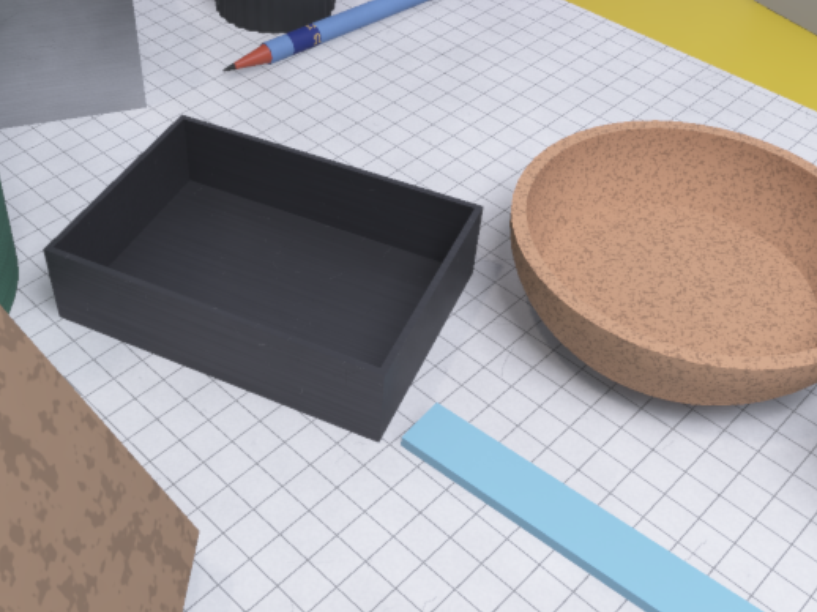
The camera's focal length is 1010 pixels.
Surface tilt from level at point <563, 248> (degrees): 0
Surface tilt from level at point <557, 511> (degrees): 0
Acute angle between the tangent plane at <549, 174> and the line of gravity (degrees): 8
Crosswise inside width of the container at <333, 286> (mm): 62
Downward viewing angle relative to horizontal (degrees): 45
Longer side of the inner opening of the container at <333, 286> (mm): 90
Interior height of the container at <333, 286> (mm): 23
